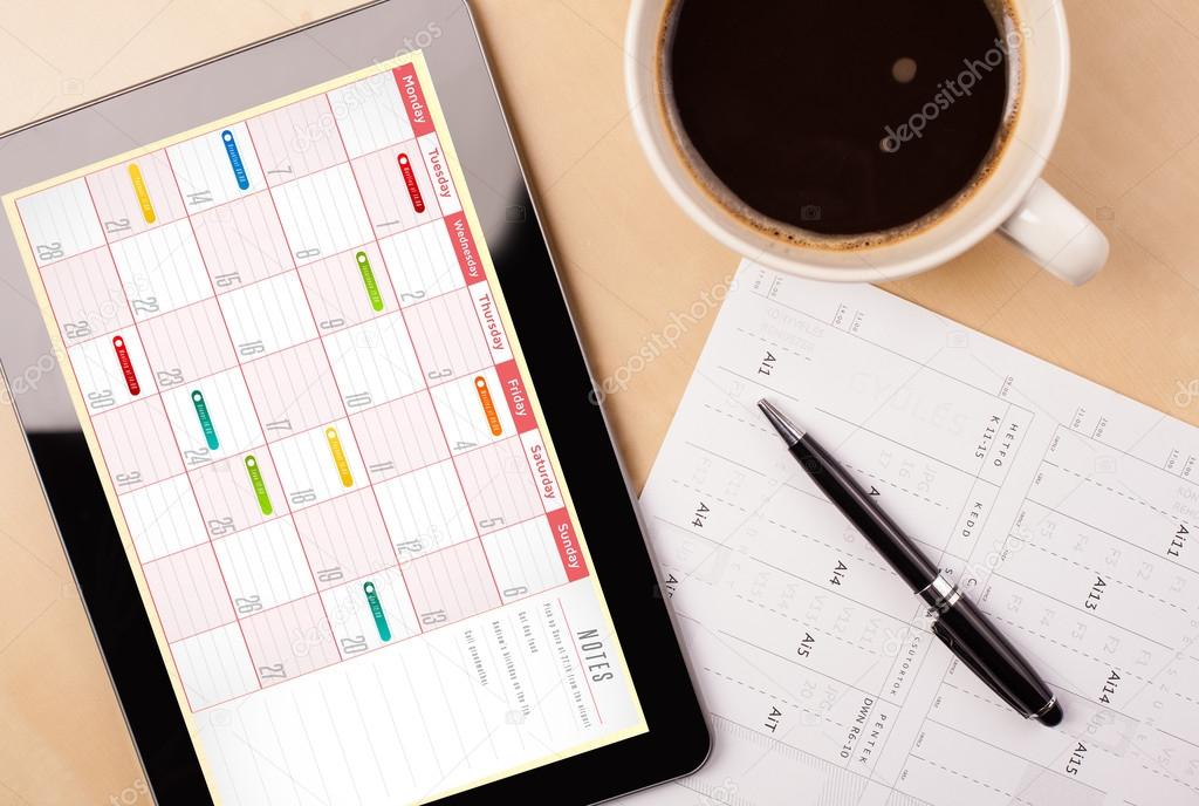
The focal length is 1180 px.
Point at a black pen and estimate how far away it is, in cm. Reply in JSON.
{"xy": [926, 583], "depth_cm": 36.4}
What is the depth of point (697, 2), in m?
0.320
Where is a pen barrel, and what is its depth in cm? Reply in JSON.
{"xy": [864, 514], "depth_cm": 36.4}
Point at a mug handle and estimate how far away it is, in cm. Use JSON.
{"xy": [1056, 236], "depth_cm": 29.2}
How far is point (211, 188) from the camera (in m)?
0.369
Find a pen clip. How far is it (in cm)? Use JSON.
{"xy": [978, 668], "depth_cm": 36.4}
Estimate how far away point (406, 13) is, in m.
0.365
